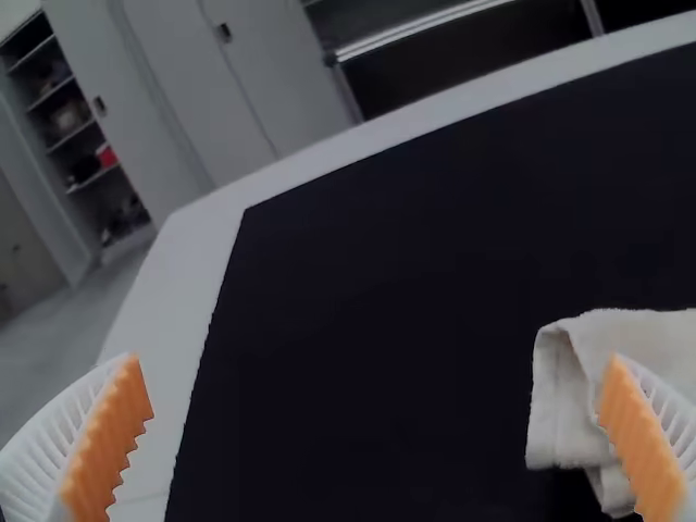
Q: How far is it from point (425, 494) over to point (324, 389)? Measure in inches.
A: around 5.7 inches
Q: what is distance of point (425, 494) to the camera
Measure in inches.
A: around 12.6 inches
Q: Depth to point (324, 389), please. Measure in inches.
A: around 17.4 inches
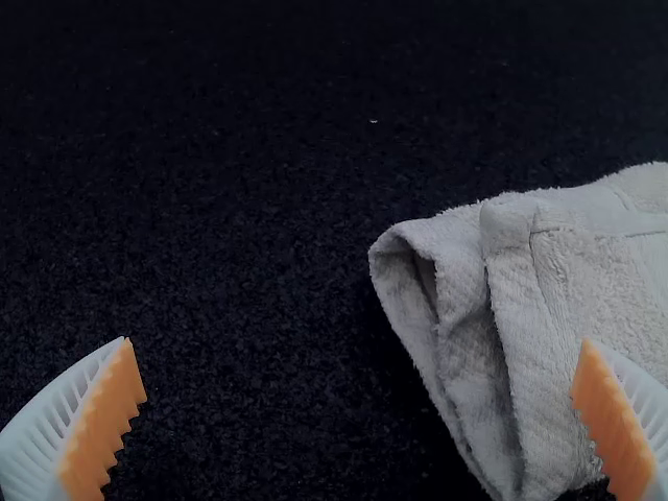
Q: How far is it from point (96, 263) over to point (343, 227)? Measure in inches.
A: around 3.0 inches
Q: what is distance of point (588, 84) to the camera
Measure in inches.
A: around 10.3 inches
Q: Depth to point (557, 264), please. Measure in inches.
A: around 5.3 inches
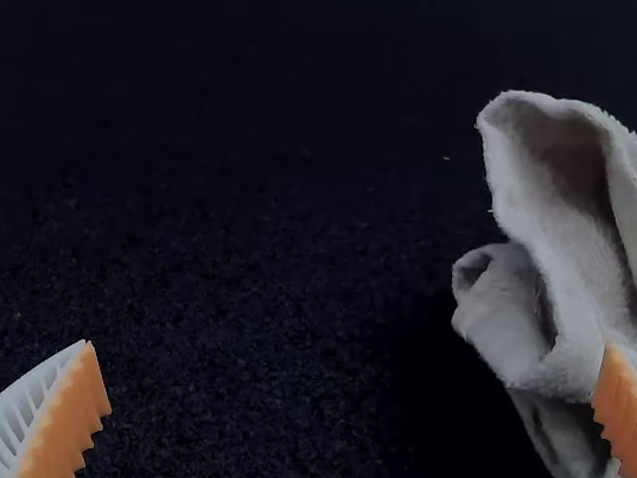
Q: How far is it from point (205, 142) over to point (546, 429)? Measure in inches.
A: around 6.1 inches
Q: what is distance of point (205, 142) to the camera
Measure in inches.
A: around 9.4 inches
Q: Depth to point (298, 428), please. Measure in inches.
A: around 6.6 inches
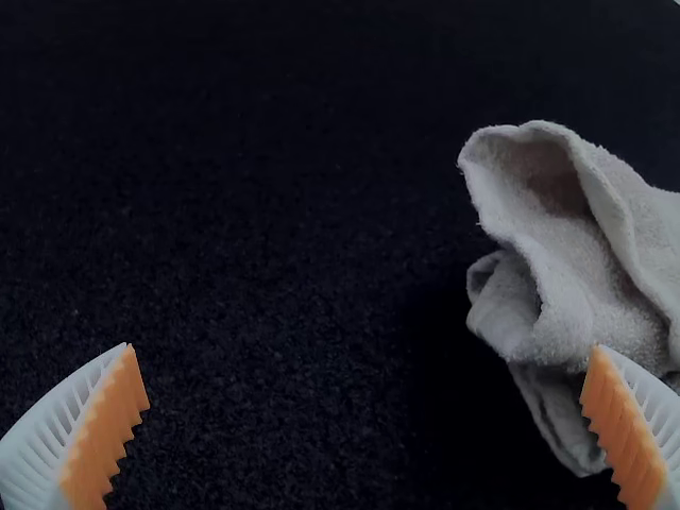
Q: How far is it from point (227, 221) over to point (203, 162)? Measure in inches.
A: around 1.4 inches
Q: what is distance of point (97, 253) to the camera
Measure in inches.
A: around 7.3 inches
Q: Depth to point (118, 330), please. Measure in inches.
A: around 6.6 inches
